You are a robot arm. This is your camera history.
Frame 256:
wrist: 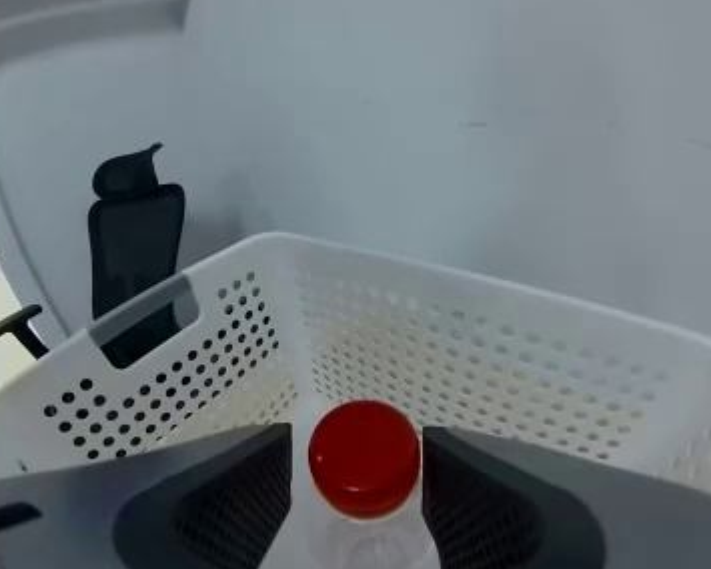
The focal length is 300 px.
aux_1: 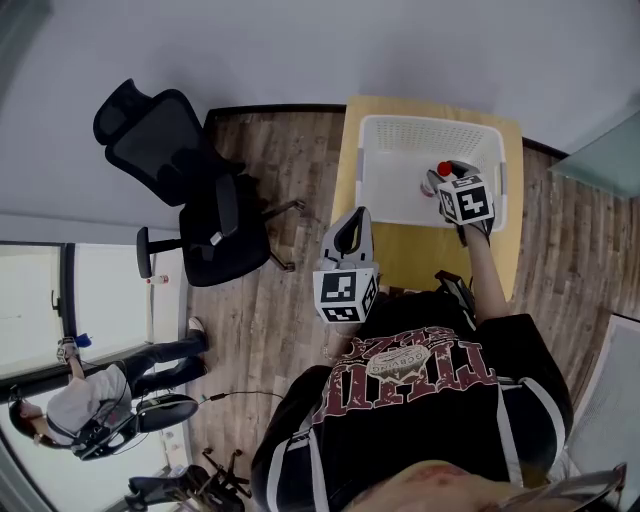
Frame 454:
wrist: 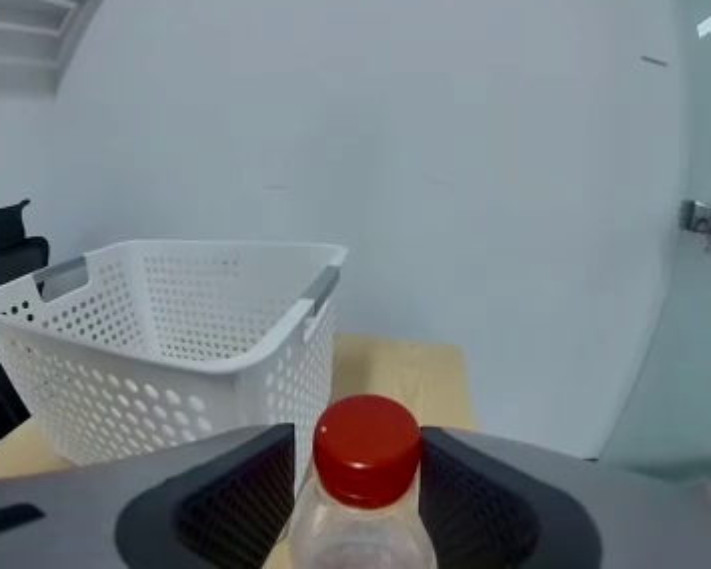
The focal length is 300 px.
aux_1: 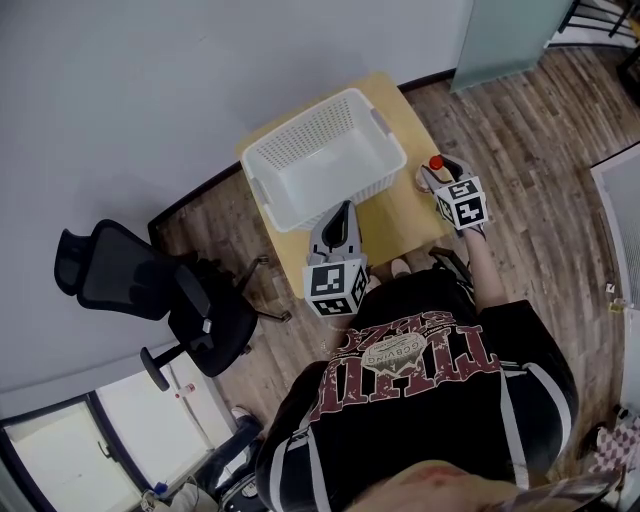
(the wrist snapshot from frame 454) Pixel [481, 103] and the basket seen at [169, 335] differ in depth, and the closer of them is the basket seen at [169, 335].
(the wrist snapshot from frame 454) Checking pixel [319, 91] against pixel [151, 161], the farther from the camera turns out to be pixel [151, 161].
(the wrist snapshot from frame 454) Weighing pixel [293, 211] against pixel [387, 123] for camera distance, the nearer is pixel [387, 123].
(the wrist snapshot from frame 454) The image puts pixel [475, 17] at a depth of 0.58 metres.
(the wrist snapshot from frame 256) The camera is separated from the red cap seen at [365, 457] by 0.08 metres.
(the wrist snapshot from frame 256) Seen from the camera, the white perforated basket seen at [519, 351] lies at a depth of 0.17 metres.
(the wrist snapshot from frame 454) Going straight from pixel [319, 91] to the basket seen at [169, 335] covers 0.70 metres.
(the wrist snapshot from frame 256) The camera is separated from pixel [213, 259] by 0.23 metres.
